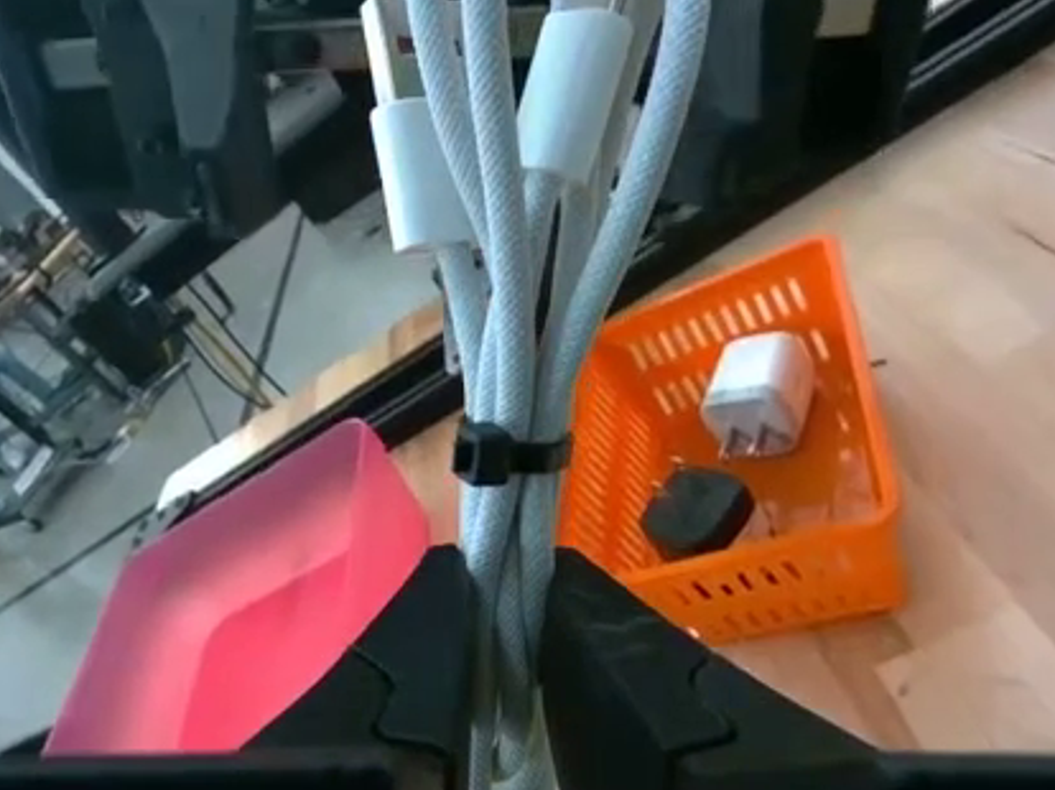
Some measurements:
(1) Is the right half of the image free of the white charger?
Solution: No.
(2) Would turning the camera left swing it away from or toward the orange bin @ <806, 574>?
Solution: Away from.
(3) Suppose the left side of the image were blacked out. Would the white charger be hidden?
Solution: No.
